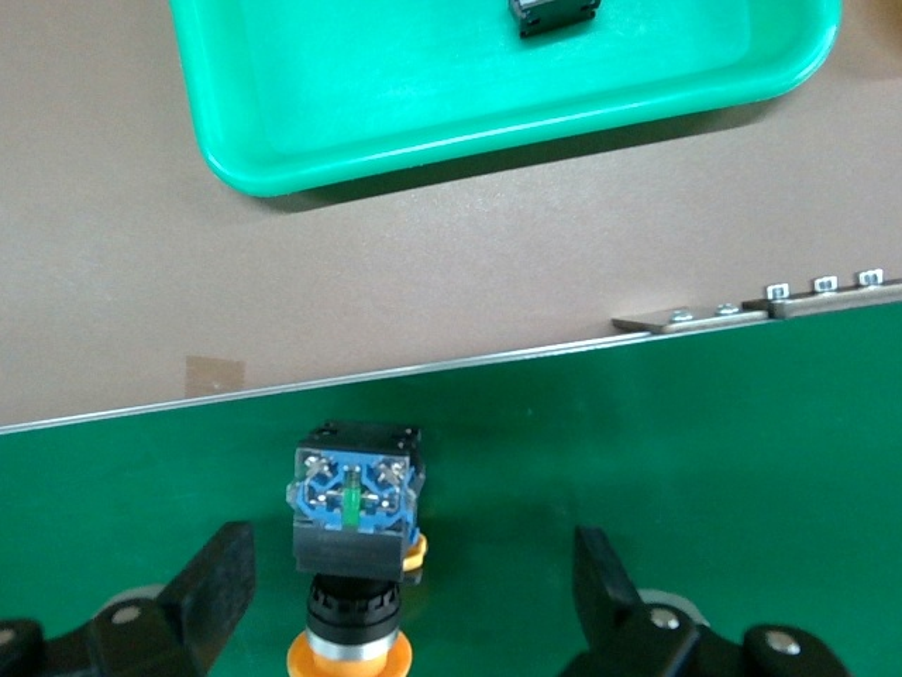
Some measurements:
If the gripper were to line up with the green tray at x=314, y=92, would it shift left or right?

left

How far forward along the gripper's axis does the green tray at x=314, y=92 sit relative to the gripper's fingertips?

0.098 m

